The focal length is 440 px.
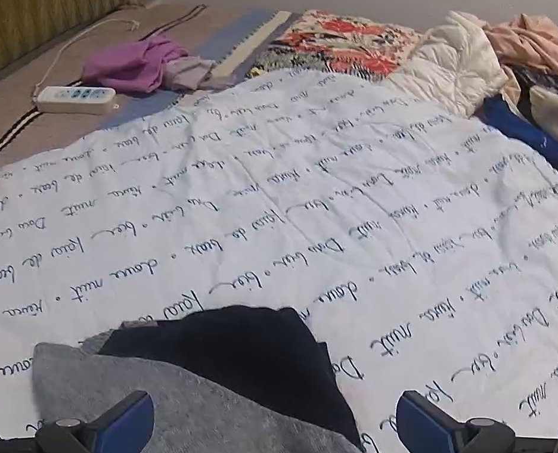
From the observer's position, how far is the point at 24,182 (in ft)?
1.743

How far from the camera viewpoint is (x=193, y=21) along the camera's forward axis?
1.382 m

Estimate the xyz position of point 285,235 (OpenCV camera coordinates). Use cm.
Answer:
(0.7, 0.9, 48.9)

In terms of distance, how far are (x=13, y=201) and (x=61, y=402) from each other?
1.047ft

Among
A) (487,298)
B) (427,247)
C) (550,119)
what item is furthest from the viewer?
(550,119)

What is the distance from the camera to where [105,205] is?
0.505m

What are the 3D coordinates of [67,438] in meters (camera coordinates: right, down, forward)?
(-0.043, 0.041, 0.075)

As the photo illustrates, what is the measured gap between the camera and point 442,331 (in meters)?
0.394

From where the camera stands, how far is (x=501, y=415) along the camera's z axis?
32.5 cm

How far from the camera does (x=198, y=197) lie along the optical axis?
0.526m

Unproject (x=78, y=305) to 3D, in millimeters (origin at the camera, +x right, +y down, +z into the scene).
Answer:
(-192, 71, 391)

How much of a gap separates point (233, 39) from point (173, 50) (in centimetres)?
33.5

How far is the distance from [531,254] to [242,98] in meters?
0.518

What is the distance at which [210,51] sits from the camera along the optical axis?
1125 mm

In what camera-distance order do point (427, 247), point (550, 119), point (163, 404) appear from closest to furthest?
point (163, 404) → point (427, 247) → point (550, 119)

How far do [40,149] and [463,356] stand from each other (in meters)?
0.731

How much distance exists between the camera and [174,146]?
608mm

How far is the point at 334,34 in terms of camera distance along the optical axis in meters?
1.190

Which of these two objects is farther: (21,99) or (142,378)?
(21,99)

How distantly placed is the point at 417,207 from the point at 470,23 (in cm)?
52.0

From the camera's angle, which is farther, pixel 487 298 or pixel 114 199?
pixel 114 199

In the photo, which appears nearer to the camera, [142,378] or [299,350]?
[142,378]

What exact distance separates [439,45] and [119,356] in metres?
0.814
